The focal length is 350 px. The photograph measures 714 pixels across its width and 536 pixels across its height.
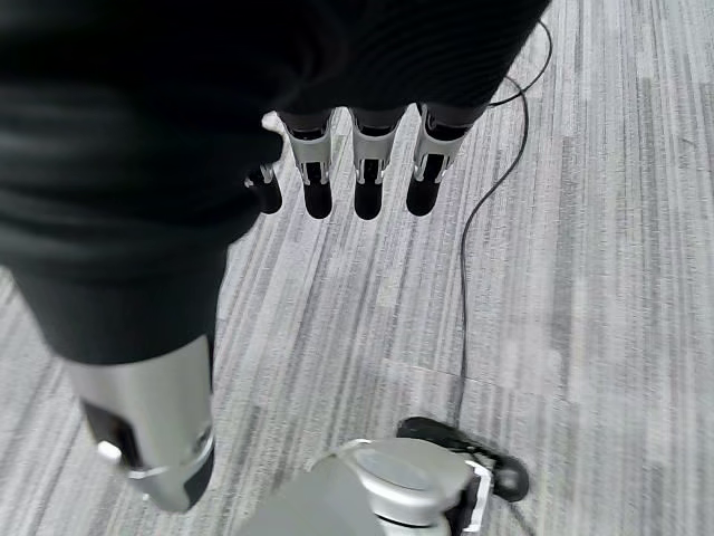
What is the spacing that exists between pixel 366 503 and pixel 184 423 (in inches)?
8.71

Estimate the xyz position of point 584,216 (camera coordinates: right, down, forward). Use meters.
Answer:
(0.434, -0.123, 0.625)

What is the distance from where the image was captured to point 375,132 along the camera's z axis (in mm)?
147

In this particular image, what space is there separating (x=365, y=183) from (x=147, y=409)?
0.502 feet

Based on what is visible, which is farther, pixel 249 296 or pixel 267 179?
pixel 249 296

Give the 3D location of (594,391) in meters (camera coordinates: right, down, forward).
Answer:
(0.391, 0.163, 0.540)

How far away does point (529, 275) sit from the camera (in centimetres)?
60.6

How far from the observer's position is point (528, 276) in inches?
23.83

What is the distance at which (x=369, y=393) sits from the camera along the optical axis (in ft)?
1.922

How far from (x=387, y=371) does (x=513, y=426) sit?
206 millimetres

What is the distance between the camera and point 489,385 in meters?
0.561

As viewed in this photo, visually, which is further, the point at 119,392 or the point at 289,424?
the point at 289,424

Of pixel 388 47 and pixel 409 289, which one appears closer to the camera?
pixel 388 47

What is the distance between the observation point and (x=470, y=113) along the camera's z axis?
10.6cm

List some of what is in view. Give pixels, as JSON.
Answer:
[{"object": "grey plank floor", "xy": [557, 256]}]

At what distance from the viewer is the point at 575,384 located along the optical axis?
54.6cm

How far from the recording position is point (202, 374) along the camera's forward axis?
7.4cm

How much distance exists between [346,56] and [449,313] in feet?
1.891
